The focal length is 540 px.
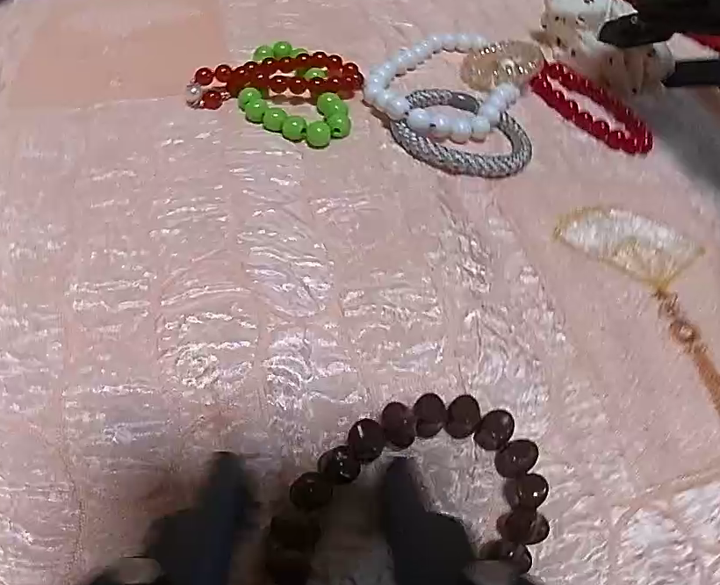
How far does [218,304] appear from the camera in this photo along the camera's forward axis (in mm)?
151

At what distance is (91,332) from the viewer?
0.458ft

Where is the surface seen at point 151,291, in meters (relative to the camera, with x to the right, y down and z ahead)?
(-0.061, -0.001, 0.151)

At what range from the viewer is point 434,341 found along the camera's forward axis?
0.508 feet

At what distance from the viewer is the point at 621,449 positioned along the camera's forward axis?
142 mm

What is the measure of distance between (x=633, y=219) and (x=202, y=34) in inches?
8.73

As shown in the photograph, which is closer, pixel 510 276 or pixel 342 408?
pixel 342 408

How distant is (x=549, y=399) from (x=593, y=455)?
2.1 cm

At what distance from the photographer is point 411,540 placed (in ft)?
0.282

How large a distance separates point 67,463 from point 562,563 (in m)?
0.130

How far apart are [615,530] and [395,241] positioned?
11.1 centimetres

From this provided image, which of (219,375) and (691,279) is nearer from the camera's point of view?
(219,375)

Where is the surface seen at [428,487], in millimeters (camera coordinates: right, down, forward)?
(18, 48, 128)

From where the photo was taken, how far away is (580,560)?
0.121m

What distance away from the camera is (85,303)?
145 millimetres

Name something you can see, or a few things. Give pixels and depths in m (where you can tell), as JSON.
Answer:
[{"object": "fan-shaped hairpin", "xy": [642, 263], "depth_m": 0.192}, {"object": "dark brown bead bracelet", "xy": [524, 526]}, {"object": "white pearl bracelet", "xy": [431, 70]}, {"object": "red bead bracelet", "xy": [594, 110]}, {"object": "silver bangle", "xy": [462, 145]}, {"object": "red-orange bead strand", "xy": [282, 79]}]

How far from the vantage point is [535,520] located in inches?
4.88

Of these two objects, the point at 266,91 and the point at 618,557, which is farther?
the point at 266,91
